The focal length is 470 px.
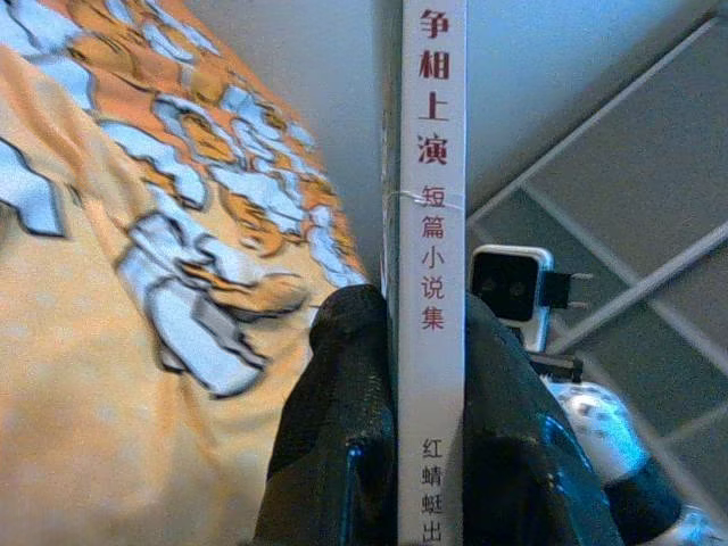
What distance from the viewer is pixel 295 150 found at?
1.01 m

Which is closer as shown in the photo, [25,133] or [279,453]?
[279,453]

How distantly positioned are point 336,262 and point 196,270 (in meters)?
0.35

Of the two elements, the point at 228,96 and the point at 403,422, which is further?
the point at 228,96

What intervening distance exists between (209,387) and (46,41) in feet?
1.48

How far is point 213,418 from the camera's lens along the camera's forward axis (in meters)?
0.34

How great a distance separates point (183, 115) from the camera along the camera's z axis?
693 millimetres

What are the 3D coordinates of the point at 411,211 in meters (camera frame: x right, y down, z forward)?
(0.006, -0.009, 0.066)

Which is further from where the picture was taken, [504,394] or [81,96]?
[81,96]

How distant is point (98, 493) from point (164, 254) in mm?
209

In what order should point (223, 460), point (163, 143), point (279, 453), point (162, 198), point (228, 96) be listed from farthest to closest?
1. point (228, 96)
2. point (163, 143)
3. point (162, 198)
4. point (223, 460)
5. point (279, 453)

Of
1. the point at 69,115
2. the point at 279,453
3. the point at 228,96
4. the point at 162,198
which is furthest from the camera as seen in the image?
the point at 228,96

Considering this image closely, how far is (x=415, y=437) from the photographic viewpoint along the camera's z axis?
2.53 inches

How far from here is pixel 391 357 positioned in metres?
0.07

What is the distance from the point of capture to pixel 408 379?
64 mm

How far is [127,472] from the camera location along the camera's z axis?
0.922 feet

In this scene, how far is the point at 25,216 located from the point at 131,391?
0.463 ft

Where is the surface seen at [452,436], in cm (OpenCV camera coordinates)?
(1.2, 2.2, 6.4)

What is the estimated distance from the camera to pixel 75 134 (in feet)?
1.29

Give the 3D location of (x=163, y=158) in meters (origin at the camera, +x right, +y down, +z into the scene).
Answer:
(-0.240, -0.137, 0.548)

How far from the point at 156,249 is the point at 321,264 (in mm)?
324

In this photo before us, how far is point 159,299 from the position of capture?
373mm

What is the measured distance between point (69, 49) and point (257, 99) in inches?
21.24
